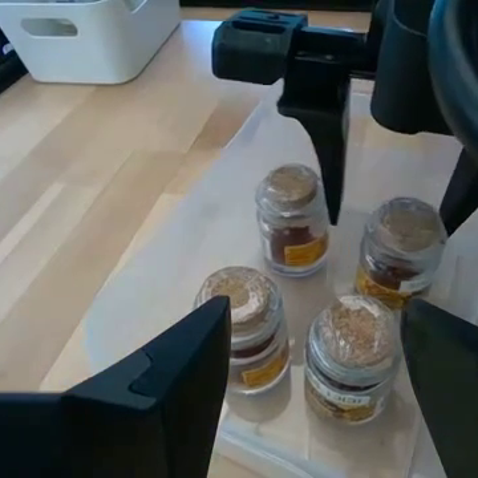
| point-to-point distance the translucent white tray at <284, 444>–the jar at <291, 198> | 12 centimeters. |
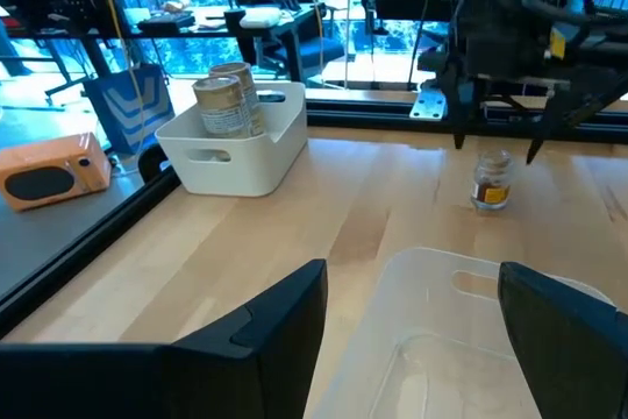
| point-to-point distance the jar at <491, 186>–the translucent white tray at <429, 366> | 21 centimeters. |
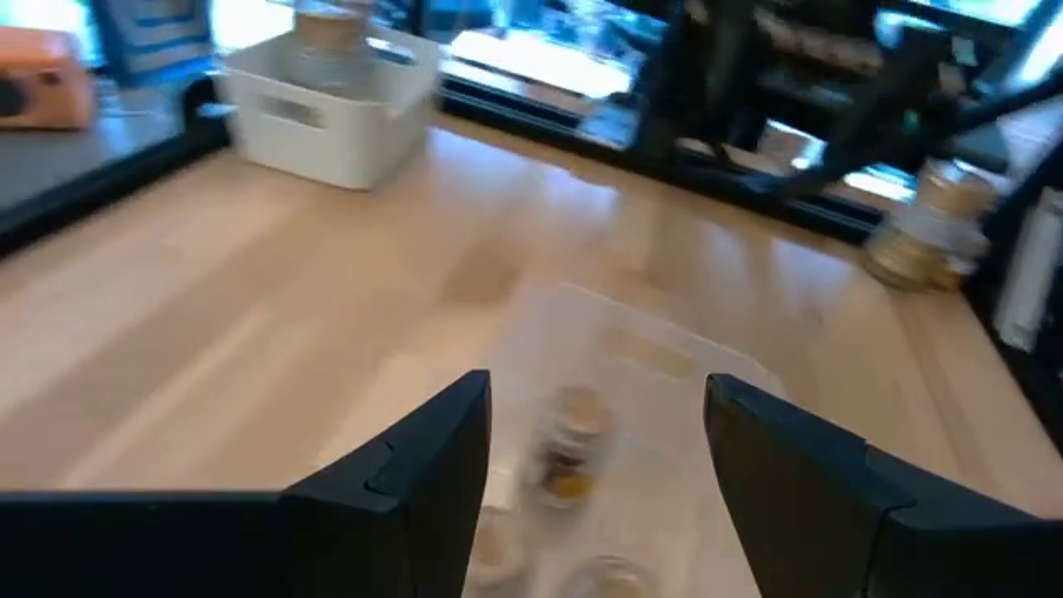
| point-to-point distance the jar at <573, 432>–the orange radio-like box at <45, 82> | 252 centimeters. |
